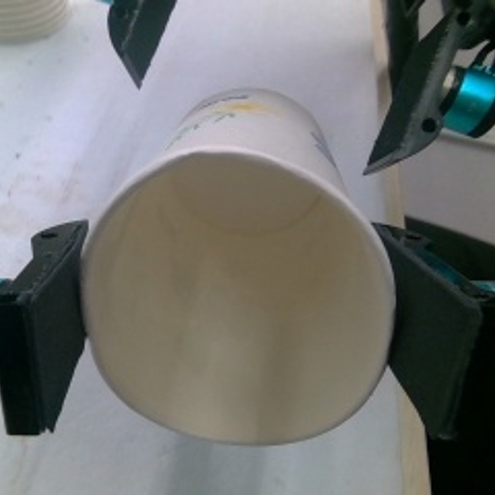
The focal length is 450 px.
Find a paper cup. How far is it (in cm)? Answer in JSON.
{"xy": [238, 287], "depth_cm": 12.8}
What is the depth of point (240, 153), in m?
0.08
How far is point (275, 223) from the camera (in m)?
0.15
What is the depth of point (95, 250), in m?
0.09
